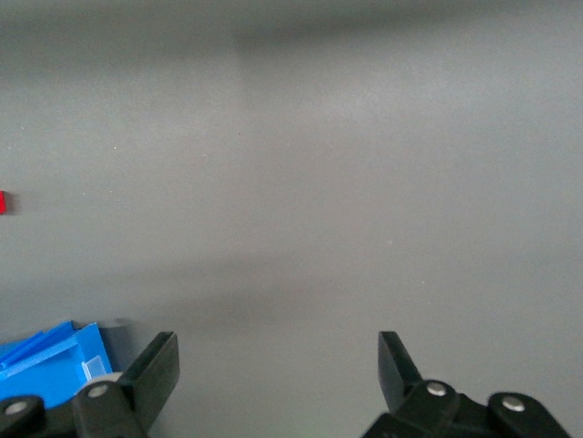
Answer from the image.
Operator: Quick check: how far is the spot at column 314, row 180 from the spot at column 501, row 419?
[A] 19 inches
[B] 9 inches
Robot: A
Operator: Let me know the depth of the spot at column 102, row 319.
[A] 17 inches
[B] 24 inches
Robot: B
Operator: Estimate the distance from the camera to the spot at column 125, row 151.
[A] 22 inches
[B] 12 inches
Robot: A
